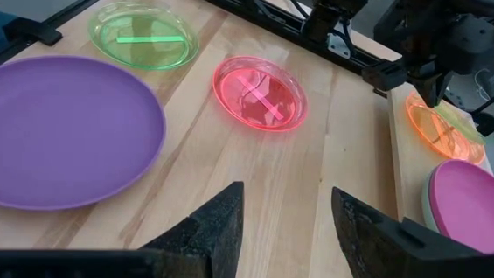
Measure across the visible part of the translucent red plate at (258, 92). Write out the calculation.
True span ≈ 15.8 cm
Opposite edges: (217, 67), (302, 121)
Span in pixels = √((302 - 217)² + (121 - 67)²) = 101 px
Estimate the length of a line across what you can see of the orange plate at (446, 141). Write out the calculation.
True span ≈ 14.0 cm
Opposite edges: (406, 106), (477, 163)
Span in pixels = √((477 - 406)² + (163 - 106)²) = 91 px
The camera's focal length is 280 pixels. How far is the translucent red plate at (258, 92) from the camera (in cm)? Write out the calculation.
Distance = focal length · true span / span in pixels = 280 · 15.8 / 101 = 43.8 cm
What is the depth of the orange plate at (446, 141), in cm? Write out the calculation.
Distance = focal length · true span / span in pixels = 280 · 14.0 / 91 = 43.1 cm
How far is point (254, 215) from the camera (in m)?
0.326
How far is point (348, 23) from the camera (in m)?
0.570
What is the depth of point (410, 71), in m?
0.362
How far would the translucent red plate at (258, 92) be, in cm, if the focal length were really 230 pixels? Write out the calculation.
Distance = focal length · true span / span in pixels = 230 · 15.8 / 101 = 36.0 cm
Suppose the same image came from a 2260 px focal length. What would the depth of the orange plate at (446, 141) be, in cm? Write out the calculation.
Distance = focal length · true span / span in pixels = 2260 · 14.0 / 91 = 347.7 cm
